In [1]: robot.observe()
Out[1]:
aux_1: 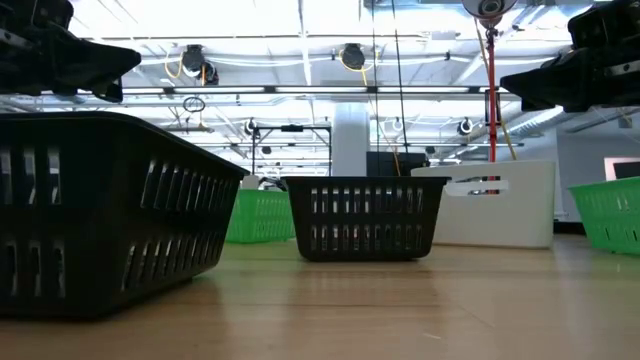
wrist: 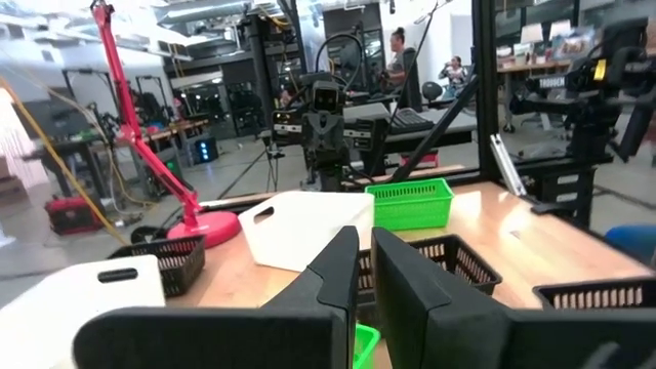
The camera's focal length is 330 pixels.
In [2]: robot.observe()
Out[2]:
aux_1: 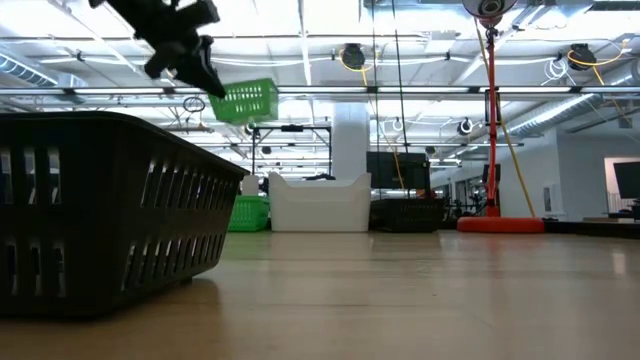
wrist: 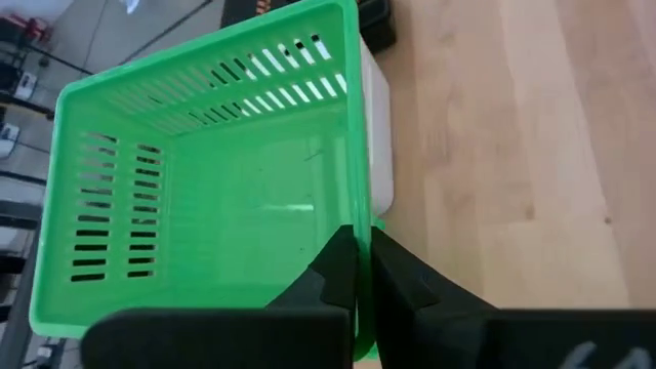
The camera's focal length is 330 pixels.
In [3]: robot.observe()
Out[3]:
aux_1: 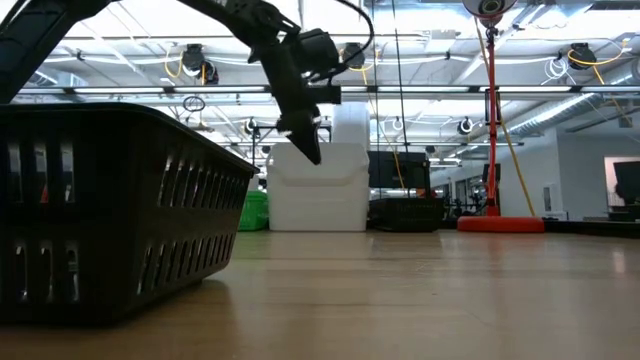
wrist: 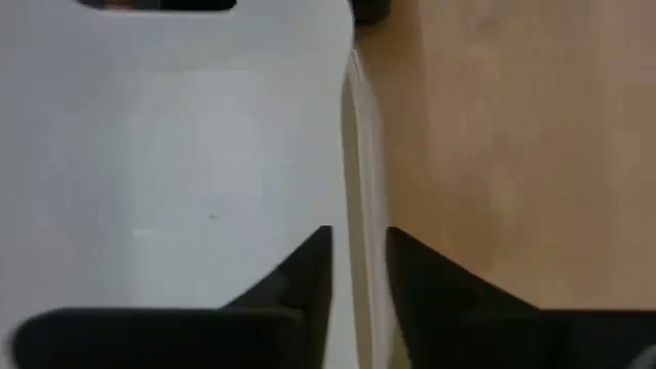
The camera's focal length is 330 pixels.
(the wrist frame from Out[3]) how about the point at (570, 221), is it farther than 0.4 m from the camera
No.
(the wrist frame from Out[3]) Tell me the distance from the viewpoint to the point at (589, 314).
0.03 m.
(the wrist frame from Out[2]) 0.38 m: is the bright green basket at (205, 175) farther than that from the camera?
No.
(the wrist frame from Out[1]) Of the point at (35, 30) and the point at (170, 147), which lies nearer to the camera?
The point at (35, 30).
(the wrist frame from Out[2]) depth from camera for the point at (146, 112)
0.19 m.
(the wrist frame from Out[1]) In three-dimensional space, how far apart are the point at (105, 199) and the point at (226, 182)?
1.33 m.
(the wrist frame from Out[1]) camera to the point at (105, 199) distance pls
3.67 m.
